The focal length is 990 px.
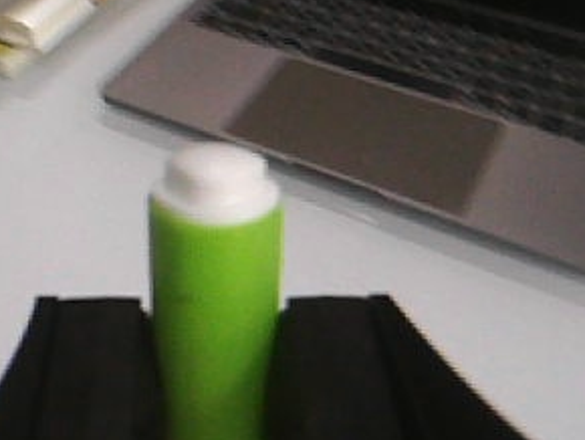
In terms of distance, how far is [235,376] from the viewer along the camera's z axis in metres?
0.112

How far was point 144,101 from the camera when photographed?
57.1cm

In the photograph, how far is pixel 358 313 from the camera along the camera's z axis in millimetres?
114

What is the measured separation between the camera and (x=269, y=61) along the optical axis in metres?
0.607

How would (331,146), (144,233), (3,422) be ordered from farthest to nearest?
(331,146), (144,233), (3,422)

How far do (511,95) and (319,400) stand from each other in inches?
20.36

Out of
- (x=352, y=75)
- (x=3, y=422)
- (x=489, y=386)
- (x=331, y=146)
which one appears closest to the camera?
(x=3, y=422)

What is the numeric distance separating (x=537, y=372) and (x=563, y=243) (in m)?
0.076

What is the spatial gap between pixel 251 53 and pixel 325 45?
48 millimetres

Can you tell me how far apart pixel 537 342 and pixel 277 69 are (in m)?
0.226

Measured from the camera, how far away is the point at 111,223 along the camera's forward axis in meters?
0.511

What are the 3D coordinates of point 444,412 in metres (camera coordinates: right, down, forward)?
(0.014, 0.017, 0.095)

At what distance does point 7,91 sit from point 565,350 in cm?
34.3

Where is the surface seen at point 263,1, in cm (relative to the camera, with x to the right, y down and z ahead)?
(-1.9, -14.6, 65.6)

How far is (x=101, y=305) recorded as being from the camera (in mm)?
111

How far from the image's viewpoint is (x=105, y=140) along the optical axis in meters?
0.559

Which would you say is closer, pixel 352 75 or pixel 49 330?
pixel 49 330

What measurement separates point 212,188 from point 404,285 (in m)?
0.396

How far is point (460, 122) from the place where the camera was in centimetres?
57.3

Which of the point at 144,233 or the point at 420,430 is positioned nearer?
the point at 420,430

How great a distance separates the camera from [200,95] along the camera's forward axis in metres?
0.579

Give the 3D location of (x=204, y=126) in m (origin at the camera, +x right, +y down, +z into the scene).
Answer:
(-0.049, -0.053, 0.558)

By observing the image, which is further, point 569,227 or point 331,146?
point 331,146
